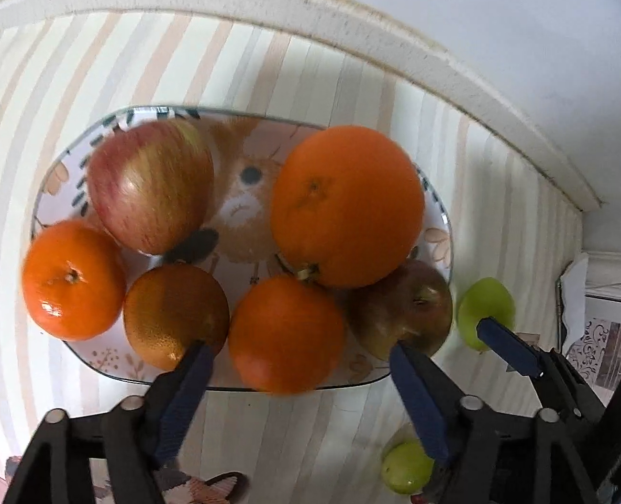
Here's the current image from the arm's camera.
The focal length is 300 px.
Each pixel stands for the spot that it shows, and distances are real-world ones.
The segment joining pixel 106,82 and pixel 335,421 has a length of 12.1 inches.
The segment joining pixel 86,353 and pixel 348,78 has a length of 10.2 inches.
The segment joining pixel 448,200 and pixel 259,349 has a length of 7.7 inches.
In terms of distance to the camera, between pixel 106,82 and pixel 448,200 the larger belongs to pixel 448,200.
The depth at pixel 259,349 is 4.9 inches.
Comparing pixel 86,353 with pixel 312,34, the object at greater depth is pixel 312,34.
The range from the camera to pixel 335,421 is 8.0 inches.
